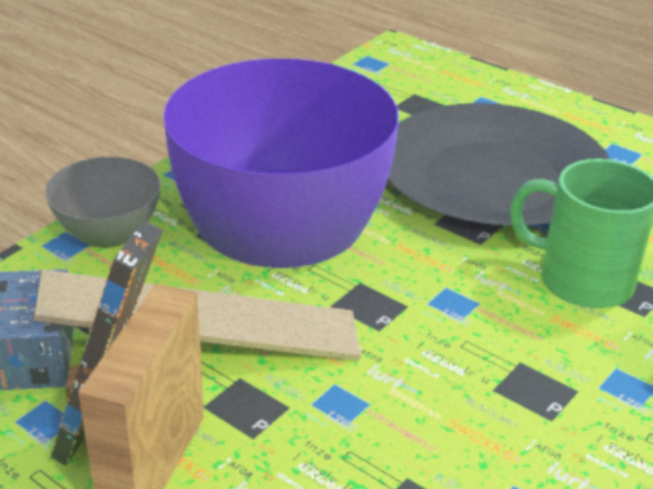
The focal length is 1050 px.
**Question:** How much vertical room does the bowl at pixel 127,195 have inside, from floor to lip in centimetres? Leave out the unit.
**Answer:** 4.5

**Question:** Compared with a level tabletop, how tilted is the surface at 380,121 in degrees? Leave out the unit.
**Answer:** 85

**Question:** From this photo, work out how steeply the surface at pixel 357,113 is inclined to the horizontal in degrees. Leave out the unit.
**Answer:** 83

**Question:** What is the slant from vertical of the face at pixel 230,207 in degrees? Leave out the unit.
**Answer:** 7

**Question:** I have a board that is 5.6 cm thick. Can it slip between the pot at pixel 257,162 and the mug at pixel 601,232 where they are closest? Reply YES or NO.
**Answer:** YES

